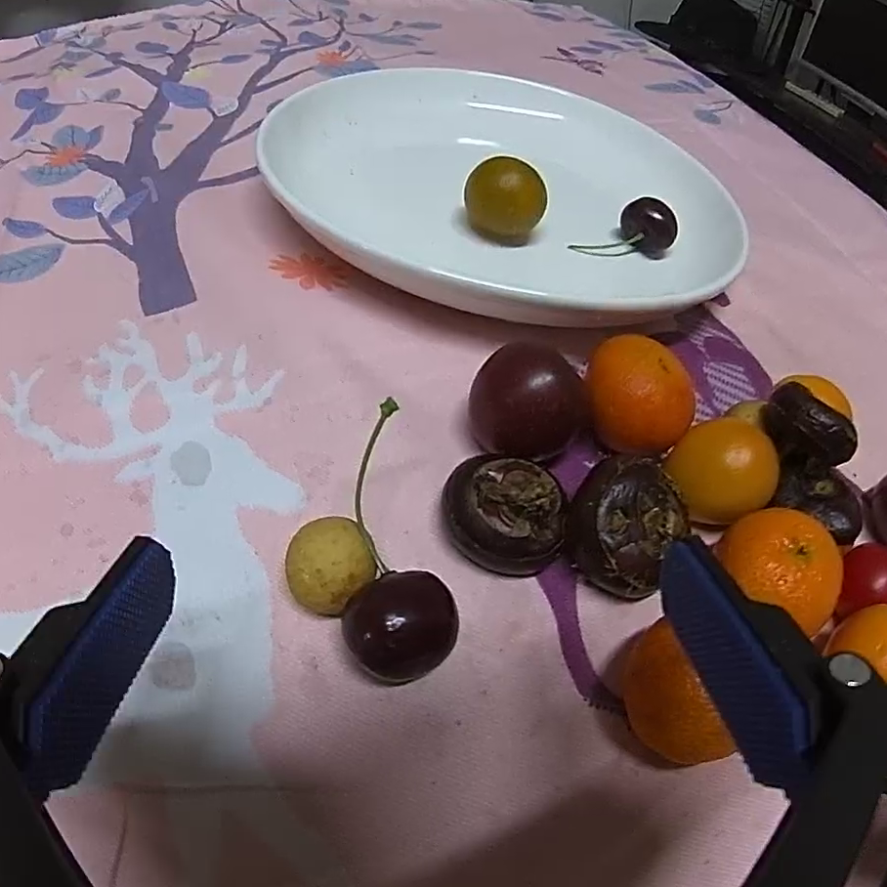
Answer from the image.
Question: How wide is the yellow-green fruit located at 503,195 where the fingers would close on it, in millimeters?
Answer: 39 millimeters.

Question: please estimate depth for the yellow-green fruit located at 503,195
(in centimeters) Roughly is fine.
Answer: 25 centimeters.

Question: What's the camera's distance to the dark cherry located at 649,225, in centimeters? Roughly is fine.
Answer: 28 centimeters.

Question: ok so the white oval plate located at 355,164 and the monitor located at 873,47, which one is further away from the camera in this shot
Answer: The monitor.

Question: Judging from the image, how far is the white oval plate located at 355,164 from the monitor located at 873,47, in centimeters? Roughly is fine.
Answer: 149 centimeters.

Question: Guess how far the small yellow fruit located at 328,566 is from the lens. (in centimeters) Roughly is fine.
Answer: 15 centimeters.

